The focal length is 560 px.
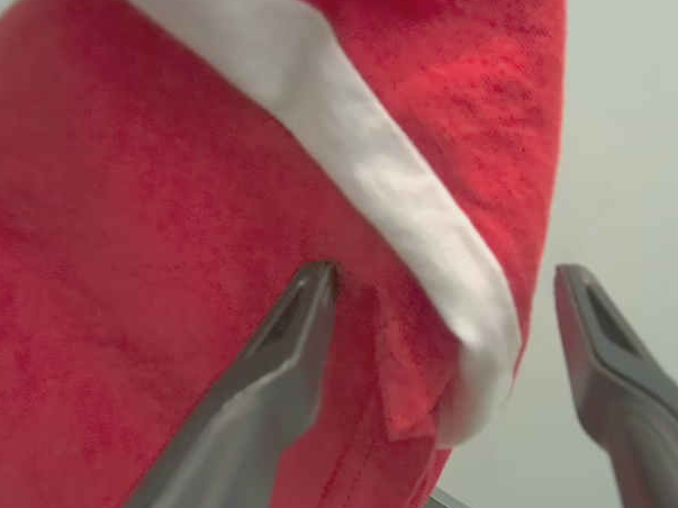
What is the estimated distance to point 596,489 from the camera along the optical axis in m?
0.589

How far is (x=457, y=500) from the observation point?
706 millimetres

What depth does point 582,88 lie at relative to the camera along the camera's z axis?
1.736ft

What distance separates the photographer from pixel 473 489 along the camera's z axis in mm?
688

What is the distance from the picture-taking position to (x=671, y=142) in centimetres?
49.2

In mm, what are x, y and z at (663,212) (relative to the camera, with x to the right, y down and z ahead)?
(321, -42, 507)

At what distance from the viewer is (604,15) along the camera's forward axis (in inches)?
19.92

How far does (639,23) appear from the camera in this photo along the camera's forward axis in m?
0.490

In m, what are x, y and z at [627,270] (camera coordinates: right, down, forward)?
(0.299, 0.016, 0.536)

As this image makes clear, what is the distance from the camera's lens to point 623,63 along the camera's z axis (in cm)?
50.4

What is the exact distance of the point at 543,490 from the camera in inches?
24.77
